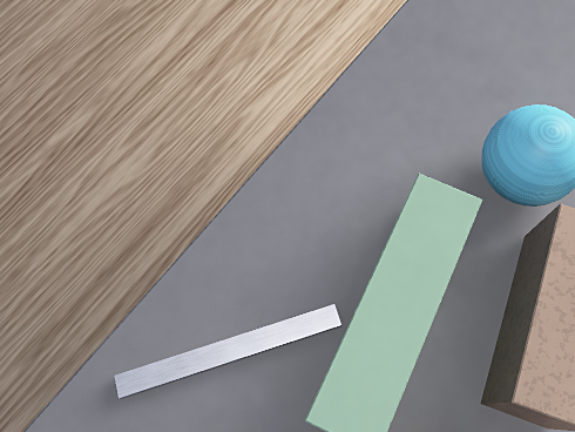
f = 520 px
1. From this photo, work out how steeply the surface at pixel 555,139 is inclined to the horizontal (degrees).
9°.
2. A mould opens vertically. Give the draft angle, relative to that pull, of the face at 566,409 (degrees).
90°.
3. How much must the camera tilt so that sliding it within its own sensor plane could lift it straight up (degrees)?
69°.
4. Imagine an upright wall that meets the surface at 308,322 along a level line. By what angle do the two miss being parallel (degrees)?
90°.
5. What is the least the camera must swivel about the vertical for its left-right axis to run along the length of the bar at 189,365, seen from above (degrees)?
16°.
